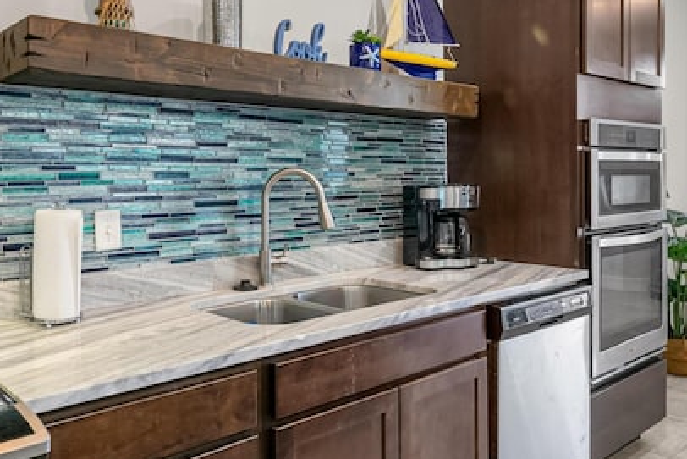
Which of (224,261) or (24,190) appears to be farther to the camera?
(224,261)

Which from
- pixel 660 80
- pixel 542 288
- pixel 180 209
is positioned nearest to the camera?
pixel 180 209

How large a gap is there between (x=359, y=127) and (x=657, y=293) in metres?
1.59

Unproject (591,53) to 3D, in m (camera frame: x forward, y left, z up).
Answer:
(2.51, -0.96, 0.69)

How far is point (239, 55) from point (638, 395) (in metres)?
2.27

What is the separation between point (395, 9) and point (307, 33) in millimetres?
410

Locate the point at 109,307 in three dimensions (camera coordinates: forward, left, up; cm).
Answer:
(173, 67, -22)

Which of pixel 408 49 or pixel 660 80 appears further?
pixel 660 80

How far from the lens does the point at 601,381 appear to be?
2.63 meters

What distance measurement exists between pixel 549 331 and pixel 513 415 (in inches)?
12.6

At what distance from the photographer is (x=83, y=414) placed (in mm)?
1105

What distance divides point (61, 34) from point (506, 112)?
6.17 ft

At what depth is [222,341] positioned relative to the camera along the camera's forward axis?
143 centimetres

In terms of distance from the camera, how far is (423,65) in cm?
248

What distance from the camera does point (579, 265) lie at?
2544 millimetres

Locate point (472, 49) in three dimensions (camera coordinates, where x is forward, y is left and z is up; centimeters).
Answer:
(278, -56, 80)

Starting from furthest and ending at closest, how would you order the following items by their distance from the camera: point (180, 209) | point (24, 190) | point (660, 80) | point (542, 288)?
point (660, 80), point (542, 288), point (180, 209), point (24, 190)

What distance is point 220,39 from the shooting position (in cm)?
184

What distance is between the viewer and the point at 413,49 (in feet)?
8.24

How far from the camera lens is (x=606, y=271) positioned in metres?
2.62

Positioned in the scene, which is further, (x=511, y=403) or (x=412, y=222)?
(x=412, y=222)

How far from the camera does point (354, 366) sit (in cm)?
163

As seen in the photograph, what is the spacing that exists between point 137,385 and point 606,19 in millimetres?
2340
